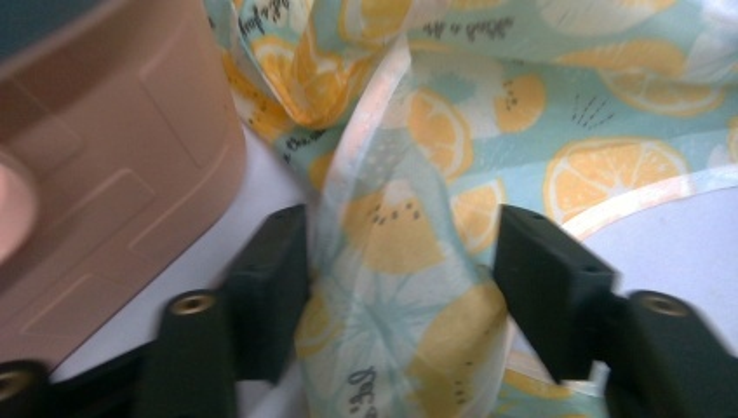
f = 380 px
Estimate the real-world distance between the cloth at [392, 262] and the surface at [700, 201]. (in cm)
Answer:
11 centimetres
Let me check the distance from the surface at [608, 204] to the surface at [399, 296]. (in cm)
Answer:
7 centimetres
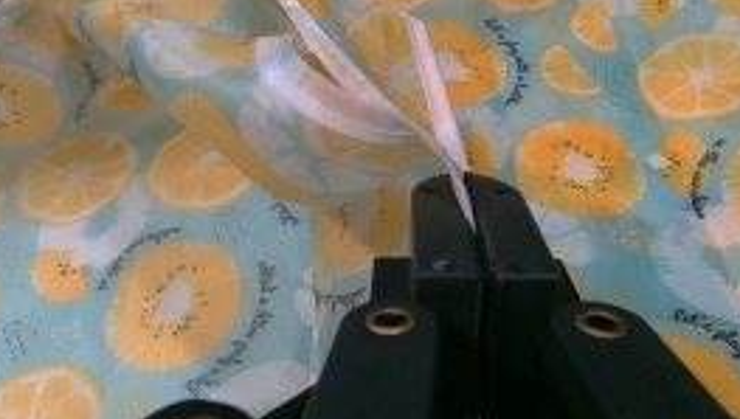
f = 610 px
Estimate the real-world distance between the citrus-print bag at [673, 122] and the surface at [105, 369]. (in cm)
Answer:
22 centimetres
Let me check the distance from the surface at [493, 77] to the surface at [682, 54]. (in cm)
Answer:
8 centimetres
